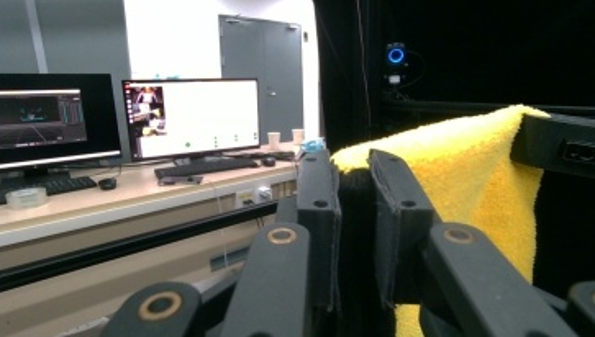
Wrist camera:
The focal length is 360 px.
**Taking the surface at <159, 256> as the reference, how far behind it is the surface at <286, 82> in depth? Measure in m.**
3.88 m more distance.

**Order the surface at <297, 12> and the surface at <404, 10> by distance to the camera: which is closest?**
The surface at <404, 10> is nearer.

**closer one? the surface at <143, 184> / the surface at <249, 151>**
That would be the surface at <143, 184>.

